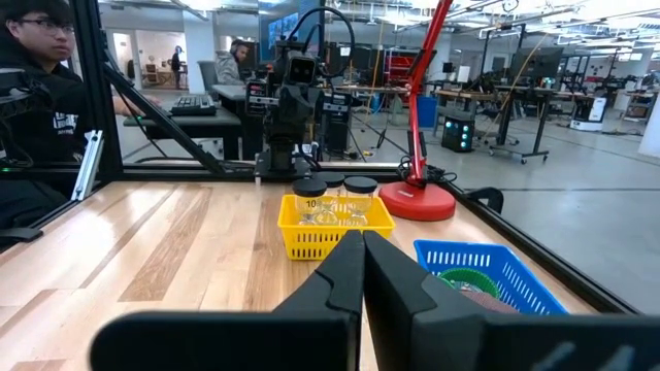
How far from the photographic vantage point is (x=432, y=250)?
0.402 m

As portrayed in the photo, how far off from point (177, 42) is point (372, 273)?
4.577 meters

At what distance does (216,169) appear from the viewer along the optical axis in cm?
73.6

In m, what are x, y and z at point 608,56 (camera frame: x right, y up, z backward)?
(3.862, 1.840, -4.607)

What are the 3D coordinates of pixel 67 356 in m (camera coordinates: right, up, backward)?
(-0.228, -0.145, -0.288)

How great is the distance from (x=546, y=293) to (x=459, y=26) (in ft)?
16.758

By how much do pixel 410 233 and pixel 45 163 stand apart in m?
0.793

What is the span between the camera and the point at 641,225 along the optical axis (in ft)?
8.994

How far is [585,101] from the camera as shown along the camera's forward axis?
16.626 ft

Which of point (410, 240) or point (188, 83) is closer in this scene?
point (410, 240)

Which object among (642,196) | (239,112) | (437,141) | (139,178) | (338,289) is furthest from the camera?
(437,141)

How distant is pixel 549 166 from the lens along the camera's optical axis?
417.9 centimetres

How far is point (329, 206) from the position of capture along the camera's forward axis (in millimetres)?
486

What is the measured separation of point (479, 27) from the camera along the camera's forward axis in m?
4.543

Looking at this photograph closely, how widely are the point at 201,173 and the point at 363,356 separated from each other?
56.4 centimetres

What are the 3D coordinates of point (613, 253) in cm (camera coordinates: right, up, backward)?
(194.2, -44.3, -228.1)

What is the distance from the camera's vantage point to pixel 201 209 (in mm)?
594

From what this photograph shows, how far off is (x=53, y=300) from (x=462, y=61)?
523.6cm

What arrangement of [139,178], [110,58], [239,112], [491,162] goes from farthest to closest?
[491,162], [239,112], [139,178], [110,58]

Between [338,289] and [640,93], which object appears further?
[640,93]

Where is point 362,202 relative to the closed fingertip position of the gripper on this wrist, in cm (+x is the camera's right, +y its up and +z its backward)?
(3.8, -0.3, -40.2)

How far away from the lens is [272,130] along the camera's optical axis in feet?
2.305

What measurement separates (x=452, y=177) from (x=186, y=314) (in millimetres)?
780

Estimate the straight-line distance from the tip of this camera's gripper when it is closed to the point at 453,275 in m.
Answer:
0.292

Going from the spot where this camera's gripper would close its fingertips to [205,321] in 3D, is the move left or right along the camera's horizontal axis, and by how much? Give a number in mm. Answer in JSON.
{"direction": "left", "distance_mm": 24}

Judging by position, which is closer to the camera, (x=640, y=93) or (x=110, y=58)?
(x=110, y=58)

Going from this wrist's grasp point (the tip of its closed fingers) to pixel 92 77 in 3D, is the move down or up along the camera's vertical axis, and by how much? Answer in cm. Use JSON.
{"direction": "up", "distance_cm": 23.2}
